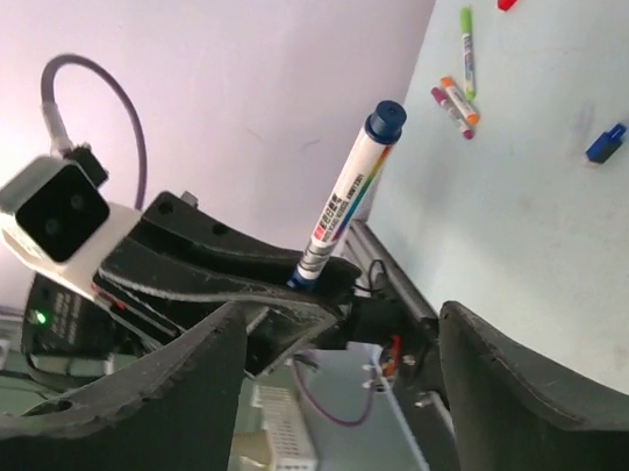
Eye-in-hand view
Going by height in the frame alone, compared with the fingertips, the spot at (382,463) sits lower.
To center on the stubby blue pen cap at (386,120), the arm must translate right.
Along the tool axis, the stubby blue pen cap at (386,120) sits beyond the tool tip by 3 cm.
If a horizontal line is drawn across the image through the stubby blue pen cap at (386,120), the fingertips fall below it.
